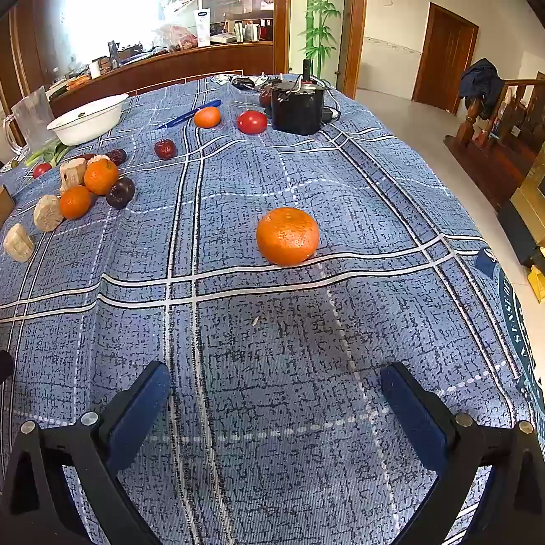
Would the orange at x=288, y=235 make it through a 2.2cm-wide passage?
No.
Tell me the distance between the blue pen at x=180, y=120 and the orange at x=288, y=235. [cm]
Around 28.7cm.
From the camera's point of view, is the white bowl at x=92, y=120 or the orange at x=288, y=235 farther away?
The white bowl lies farther out.
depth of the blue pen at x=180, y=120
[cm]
It's roughly 27.8cm from the lens.
